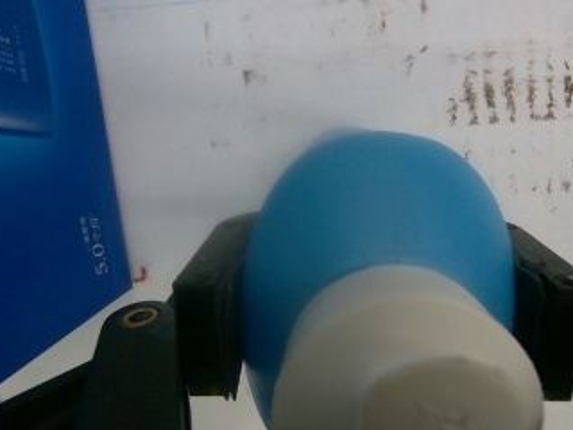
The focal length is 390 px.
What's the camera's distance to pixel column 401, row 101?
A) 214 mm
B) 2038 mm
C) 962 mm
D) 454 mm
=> A)
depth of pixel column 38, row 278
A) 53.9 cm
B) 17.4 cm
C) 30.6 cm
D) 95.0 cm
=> B)
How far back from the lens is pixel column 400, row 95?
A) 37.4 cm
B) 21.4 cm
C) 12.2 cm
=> B)
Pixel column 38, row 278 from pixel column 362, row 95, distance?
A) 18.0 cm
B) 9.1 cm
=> A)
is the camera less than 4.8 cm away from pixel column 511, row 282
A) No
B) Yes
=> A)
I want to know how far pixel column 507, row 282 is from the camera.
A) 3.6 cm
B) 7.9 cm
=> B)
